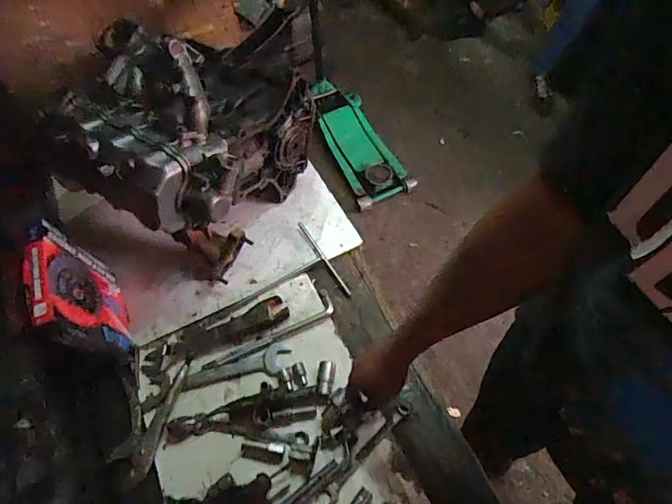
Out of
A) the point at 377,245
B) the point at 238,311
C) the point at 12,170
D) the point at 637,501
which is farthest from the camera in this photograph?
the point at 377,245

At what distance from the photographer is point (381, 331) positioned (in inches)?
32.05

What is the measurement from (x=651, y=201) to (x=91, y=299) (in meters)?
0.777

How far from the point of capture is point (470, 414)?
0.718 meters

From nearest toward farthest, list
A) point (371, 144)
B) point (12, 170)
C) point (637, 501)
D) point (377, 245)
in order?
point (637, 501) → point (12, 170) → point (377, 245) → point (371, 144)

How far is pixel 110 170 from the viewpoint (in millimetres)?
659

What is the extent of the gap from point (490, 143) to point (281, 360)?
156.1 centimetres

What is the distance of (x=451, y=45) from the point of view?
2220 mm

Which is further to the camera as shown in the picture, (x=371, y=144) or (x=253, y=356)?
(x=371, y=144)

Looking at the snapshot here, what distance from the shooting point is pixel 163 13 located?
1003mm

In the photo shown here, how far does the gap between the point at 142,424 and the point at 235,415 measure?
156 millimetres

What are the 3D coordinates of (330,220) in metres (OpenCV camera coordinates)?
(-0.012, -0.067, 0.946)

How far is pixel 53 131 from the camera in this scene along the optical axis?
69.1cm

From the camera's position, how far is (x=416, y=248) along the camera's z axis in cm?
164.4

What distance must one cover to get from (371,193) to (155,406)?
3.870 ft

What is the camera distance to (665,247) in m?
0.242

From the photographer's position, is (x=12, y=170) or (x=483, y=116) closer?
(x=12, y=170)

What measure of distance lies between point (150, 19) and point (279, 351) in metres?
0.815

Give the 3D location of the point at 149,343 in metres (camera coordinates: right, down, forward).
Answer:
(-0.342, 0.166, 0.817)

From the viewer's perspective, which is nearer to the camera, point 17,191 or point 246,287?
point 17,191

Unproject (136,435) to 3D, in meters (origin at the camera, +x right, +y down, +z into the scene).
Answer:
(-0.324, 0.297, 0.724)

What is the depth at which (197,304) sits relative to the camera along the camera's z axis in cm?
85.7

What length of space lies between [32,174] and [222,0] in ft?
2.061
